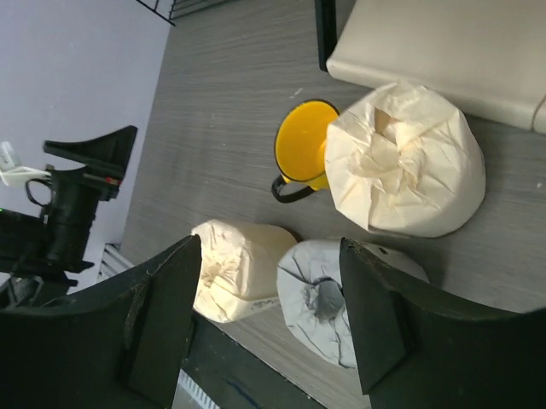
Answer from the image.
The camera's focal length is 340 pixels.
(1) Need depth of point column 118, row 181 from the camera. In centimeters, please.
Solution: approximately 46.4 cm
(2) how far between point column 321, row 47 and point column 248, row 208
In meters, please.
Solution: approximately 0.243 m
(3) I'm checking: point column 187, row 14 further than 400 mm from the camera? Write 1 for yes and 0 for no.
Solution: 1
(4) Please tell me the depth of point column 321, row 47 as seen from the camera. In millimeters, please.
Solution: approximately 408 mm
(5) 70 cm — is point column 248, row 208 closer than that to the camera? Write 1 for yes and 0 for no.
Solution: 1
